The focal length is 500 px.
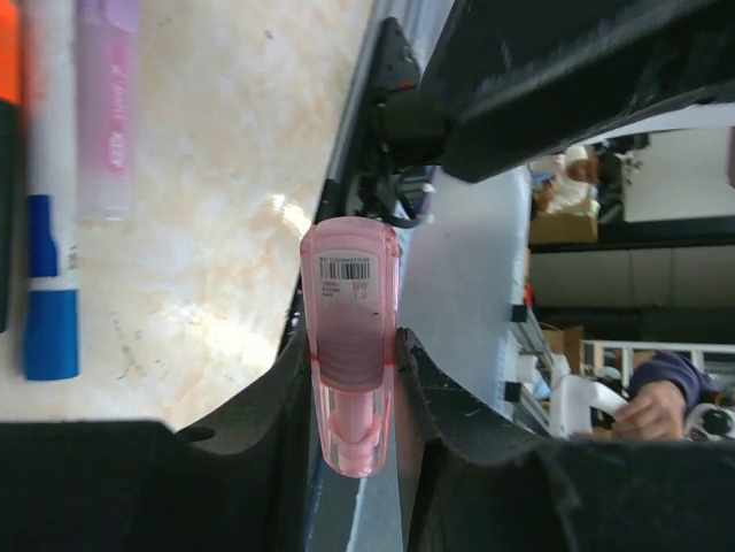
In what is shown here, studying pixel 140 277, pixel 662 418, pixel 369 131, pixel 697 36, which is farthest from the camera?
pixel 662 418

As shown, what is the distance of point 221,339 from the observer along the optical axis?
25.1cm

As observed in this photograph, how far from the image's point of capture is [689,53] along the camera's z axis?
0.471ft

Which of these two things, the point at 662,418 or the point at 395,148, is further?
the point at 662,418

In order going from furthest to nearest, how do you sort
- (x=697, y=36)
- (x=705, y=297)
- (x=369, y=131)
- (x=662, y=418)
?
(x=705, y=297)
(x=662, y=418)
(x=369, y=131)
(x=697, y=36)

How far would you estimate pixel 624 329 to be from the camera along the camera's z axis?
13.967 ft

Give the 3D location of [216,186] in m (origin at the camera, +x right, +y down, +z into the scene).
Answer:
(-0.077, -0.045, 0.251)

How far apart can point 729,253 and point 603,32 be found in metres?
4.650

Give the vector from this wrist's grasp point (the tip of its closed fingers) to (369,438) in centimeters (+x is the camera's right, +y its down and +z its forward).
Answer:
(0.4, 3.0, 0.3)

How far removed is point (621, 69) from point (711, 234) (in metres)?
4.551

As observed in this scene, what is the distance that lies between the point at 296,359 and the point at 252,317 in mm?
163

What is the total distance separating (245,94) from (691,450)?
277 mm

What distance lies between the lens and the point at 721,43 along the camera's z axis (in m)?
0.142

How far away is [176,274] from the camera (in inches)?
8.94

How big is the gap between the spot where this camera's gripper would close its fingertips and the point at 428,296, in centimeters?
35.3

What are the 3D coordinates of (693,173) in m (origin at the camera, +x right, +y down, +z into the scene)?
(2.537, -0.801, 3.885)

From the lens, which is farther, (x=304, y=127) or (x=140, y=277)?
(x=304, y=127)

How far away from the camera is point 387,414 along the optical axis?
15.3 cm

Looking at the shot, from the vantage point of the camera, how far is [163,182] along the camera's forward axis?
0.728ft

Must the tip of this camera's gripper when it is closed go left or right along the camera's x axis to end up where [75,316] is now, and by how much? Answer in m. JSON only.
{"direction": "left", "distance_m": 0.100}

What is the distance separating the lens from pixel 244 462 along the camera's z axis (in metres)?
0.050

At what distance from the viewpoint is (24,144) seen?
6.40 inches

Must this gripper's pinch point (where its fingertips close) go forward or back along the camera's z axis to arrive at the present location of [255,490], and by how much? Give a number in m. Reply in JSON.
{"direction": "back", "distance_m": 0.096}

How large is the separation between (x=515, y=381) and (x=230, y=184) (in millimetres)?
678

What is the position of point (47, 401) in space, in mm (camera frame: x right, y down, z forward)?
(-115, 45, 175)

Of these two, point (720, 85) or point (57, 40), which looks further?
point (57, 40)

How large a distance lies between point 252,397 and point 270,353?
0.643ft
